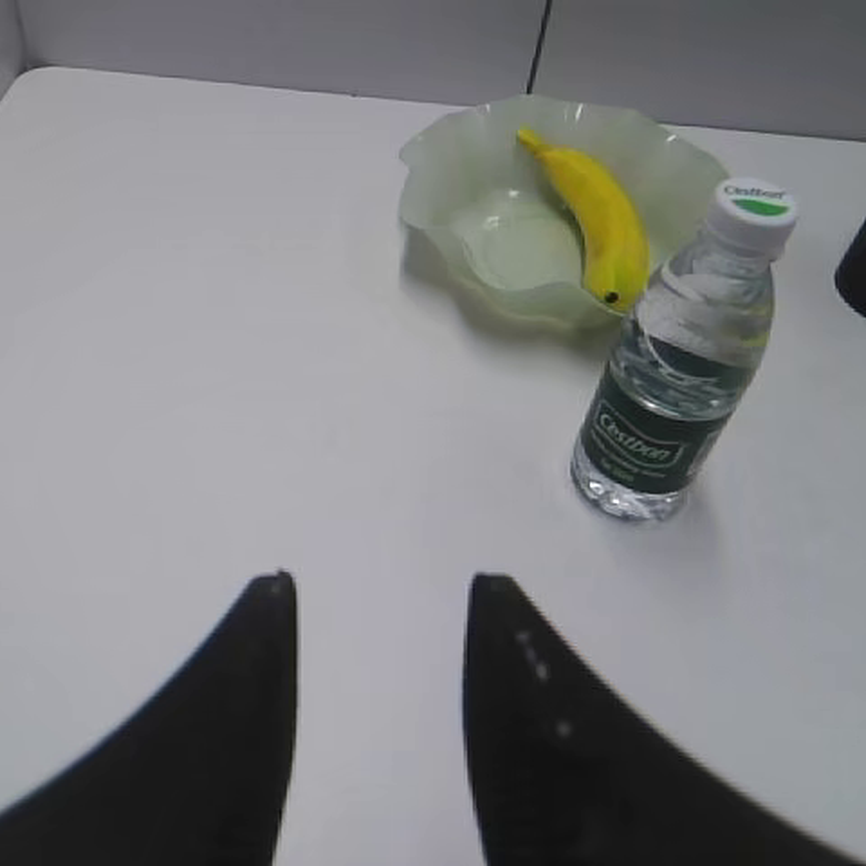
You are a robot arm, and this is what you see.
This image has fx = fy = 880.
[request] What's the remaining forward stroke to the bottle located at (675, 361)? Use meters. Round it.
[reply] That'd be 0.25 meters.
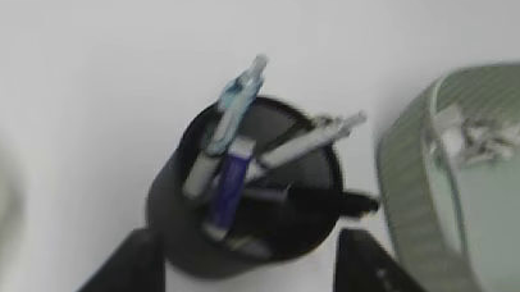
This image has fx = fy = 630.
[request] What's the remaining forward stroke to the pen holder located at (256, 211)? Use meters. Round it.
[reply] That'd be 0.18 meters.
